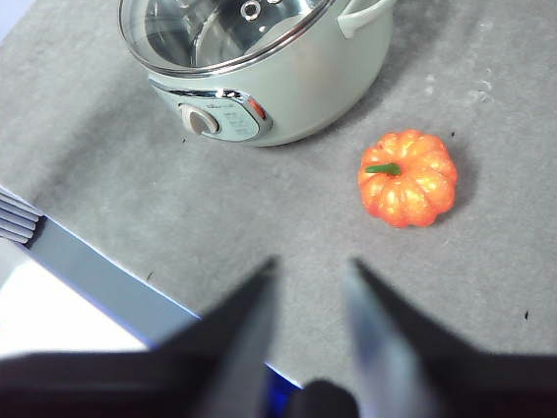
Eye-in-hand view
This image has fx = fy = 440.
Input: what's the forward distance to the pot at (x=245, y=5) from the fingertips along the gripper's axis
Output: 43.2 cm
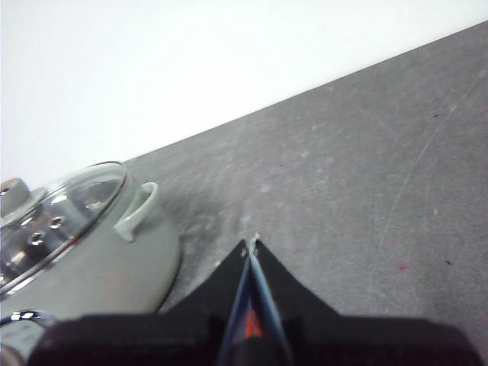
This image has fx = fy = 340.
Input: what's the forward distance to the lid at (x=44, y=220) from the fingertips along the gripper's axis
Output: 21.9 cm
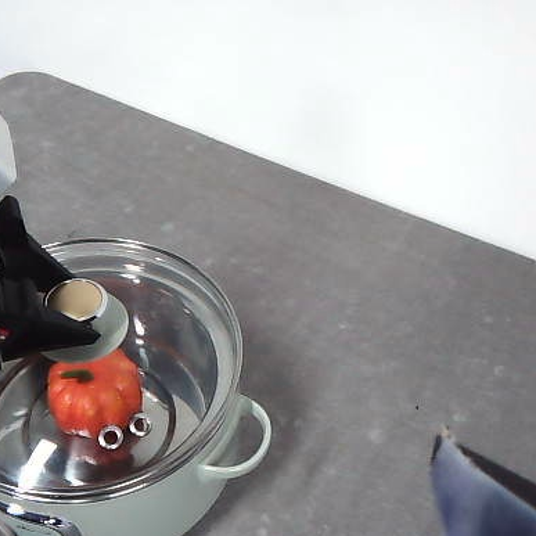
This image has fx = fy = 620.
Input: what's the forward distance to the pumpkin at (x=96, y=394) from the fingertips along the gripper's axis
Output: 34.0 cm
